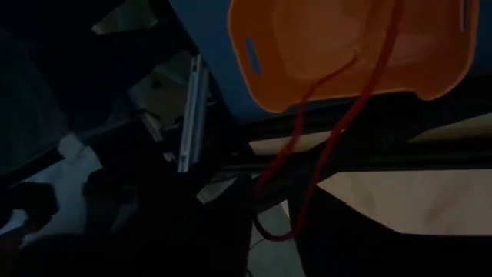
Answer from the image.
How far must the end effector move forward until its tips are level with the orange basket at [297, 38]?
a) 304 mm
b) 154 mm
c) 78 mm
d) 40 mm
b)

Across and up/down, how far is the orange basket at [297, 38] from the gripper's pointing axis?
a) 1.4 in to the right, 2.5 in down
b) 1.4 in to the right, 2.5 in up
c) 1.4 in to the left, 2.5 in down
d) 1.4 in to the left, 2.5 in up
b)

